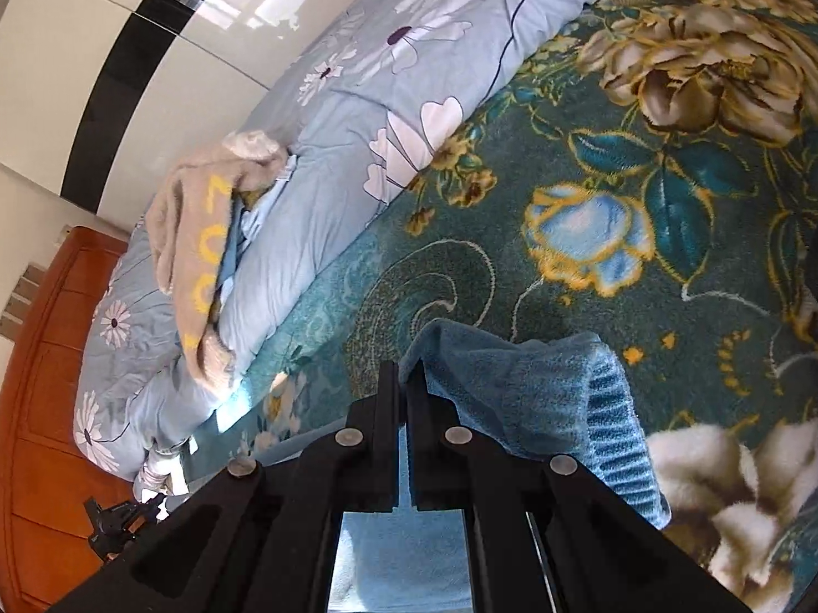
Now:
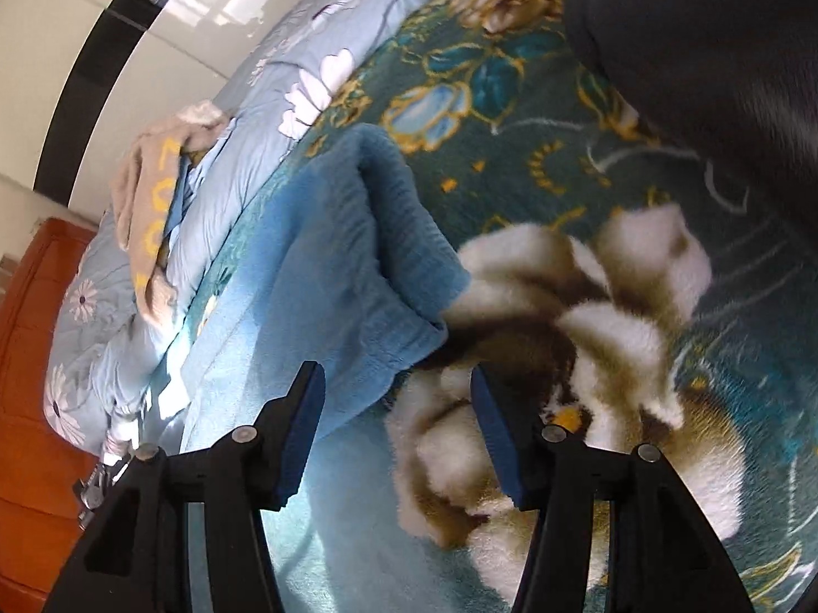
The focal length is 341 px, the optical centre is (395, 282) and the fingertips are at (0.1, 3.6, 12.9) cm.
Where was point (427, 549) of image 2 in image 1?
out of view
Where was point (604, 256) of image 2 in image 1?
[761, 464]
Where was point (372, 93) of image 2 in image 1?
[496, 167]
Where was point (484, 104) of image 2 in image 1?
[672, 250]
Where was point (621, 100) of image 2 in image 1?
[803, 288]
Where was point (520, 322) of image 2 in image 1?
[685, 516]
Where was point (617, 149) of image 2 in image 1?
[793, 352]
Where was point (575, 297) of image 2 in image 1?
[732, 499]
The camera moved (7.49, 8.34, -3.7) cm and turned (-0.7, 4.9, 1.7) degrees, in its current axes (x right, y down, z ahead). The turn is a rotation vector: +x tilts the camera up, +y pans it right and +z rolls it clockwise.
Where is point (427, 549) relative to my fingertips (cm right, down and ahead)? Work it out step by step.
In image 1: out of view, so can't triangulate
Depth ≈ 11.4 cm
Right of the camera ≈ 1.4 cm
Down from the camera ≈ 11.6 cm
Offset = (right, down, depth) - fingertips = (1.4, 11.6, 11.4) - (0.1, 3.6, 12.9) = (1.3, 8.0, -1.5) cm
Is that point where the fingertips would close? no
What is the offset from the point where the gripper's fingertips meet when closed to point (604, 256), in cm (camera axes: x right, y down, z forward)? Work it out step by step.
In image 1: (761, 464)
Lens distortion: too large to triangulate
Depth ≈ 11.2 cm
Right of the camera ≈ 8.0 cm
Down from the camera ≈ -1.0 cm
Offset = (right, down, depth) - fingertips = (8.0, -1.0, 11.2) - (0.1, 3.6, 12.9) = (7.9, -4.6, -1.7) cm
Is that point where the fingertips would close? no
